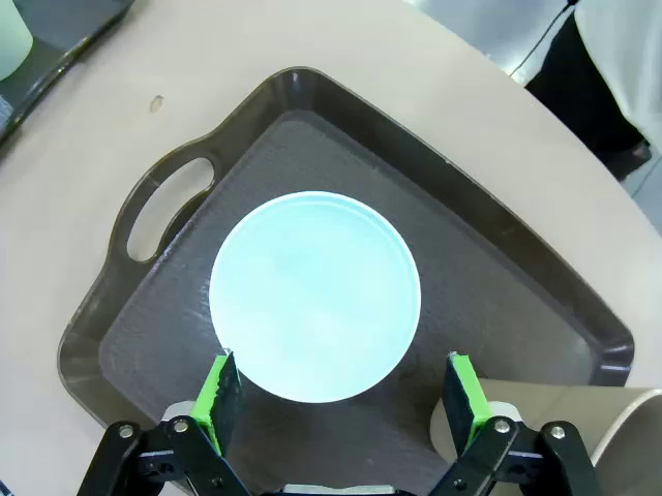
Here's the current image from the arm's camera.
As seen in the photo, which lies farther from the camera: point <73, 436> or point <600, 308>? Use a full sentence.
Comparing point <73, 436> with point <600, 308>, the object at greater depth is point <600, 308>.
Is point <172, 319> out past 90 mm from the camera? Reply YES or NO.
YES
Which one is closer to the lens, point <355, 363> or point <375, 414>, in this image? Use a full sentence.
Of point <355, 363> and point <375, 414>, the camera is closer to point <355, 363>.
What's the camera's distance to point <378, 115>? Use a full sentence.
As far as I can tell, point <378, 115> is 253 mm from the camera.
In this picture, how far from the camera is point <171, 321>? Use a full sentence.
Point <171, 321> has a depth from the camera of 227 mm.
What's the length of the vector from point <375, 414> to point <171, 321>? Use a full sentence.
Point <375, 414> and point <171, 321> are 149 mm apart.
